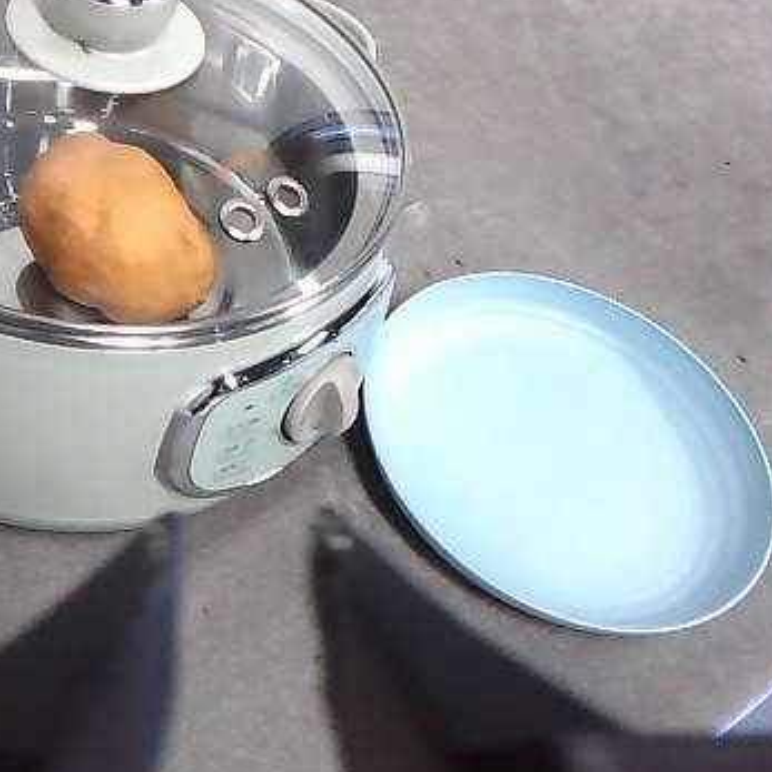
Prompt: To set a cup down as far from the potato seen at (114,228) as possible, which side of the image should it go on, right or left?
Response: right

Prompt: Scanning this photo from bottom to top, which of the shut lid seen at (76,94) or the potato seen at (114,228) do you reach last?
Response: the shut lid

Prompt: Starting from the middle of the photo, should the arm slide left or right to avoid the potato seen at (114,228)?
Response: right

